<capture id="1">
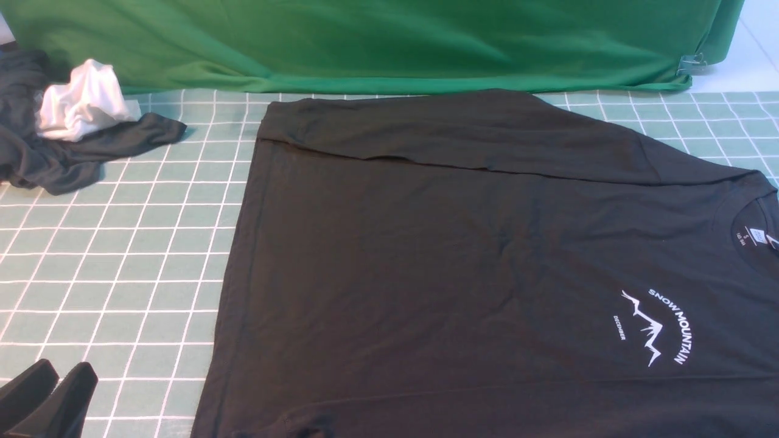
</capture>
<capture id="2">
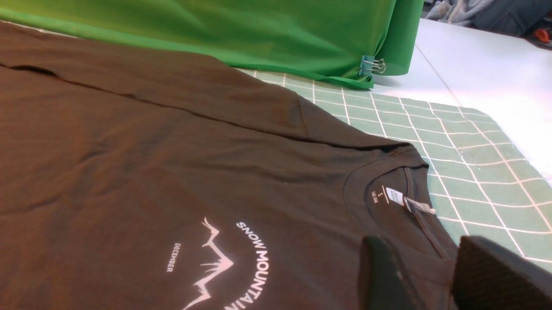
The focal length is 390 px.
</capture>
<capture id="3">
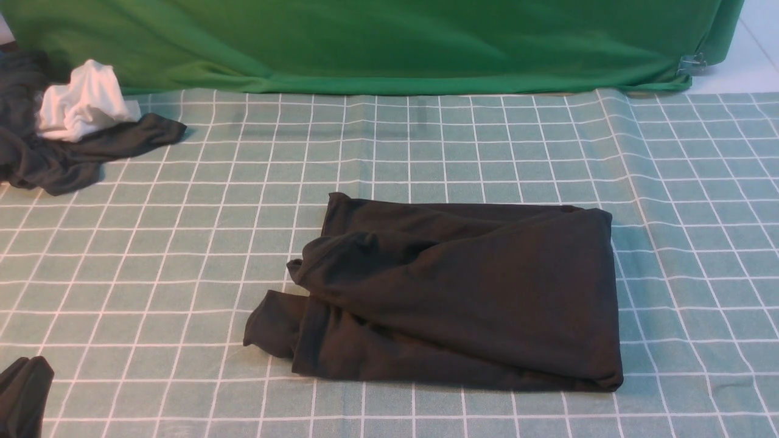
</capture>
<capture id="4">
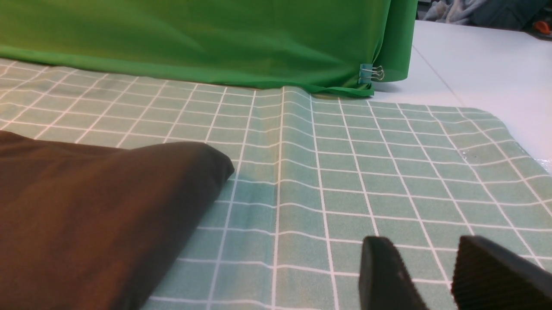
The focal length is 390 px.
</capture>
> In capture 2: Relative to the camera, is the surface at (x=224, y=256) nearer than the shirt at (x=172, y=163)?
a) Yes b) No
a) Yes
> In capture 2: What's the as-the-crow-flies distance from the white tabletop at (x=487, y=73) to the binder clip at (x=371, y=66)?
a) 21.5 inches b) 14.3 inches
b) 14.3 inches
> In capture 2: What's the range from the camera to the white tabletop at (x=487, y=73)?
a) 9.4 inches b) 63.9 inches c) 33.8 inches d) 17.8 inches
c) 33.8 inches
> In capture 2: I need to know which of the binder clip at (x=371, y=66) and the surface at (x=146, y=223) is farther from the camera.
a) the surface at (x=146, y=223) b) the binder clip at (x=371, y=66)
b) the binder clip at (x=371, y=66)
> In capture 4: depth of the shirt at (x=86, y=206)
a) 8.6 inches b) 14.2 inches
b) 14.2 inches
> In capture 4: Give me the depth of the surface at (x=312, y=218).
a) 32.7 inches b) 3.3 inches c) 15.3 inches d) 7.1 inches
c) 15.3 inches
